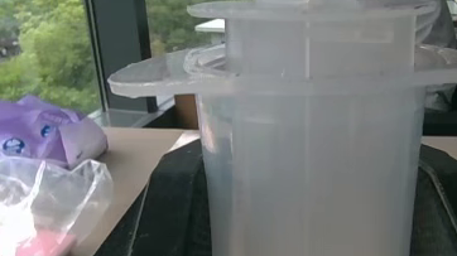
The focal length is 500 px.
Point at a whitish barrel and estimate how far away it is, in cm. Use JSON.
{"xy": [309, 201], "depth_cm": 7.3}
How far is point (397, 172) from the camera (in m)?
0.075
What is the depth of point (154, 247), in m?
0.065
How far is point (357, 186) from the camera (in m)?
0.073
